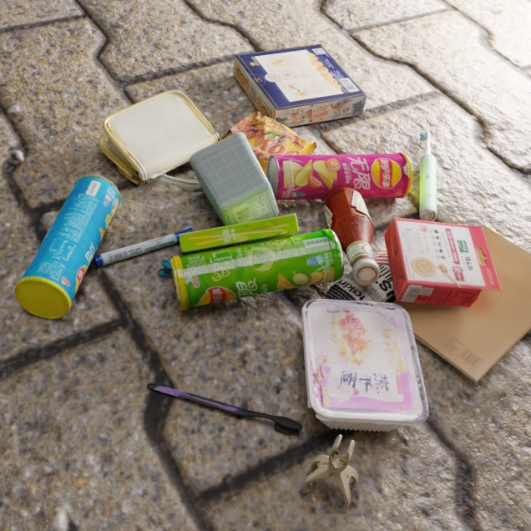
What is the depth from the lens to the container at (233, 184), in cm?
110.0
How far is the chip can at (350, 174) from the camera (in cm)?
115.9
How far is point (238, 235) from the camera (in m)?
1.018
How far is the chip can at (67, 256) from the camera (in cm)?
101.3
